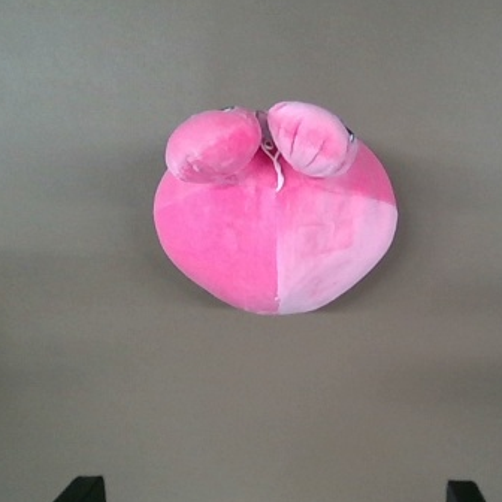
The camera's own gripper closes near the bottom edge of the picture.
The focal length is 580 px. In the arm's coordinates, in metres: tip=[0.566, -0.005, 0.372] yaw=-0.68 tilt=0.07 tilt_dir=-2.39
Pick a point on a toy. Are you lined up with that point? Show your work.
Toy: pixel (275, 203)
Going straight down, the gripper lands at: (305, 299)
Gap right in the picture: about -0.017 m
Gap up in the picture: about 0.071 m
Picture right, in the arm's axes = (cos(yaw), sin(yaw)) = (cos(-0.68), sin(-0.68)) = (0.778, -0.629)
Picture up, in the arm's axes = (-sin(yaw), cos(yaw)) = (0.629, 0.778)
Move = gap right * picture right + gap up * picture up = -0.017 * (0.778, -0.629) + 0.071 * (0.629, 0.778) = (0.031, 0.066) m
Target = tip + move = (0.566, -0.005) + (0.031, 0.066) = (0.597, 0.061) m
Length of the move = sqrt(0.031^2 + 0.066^2) = 0.073 m
Lined up (within 0.02 m)? 0.073 >= 0.02, so no
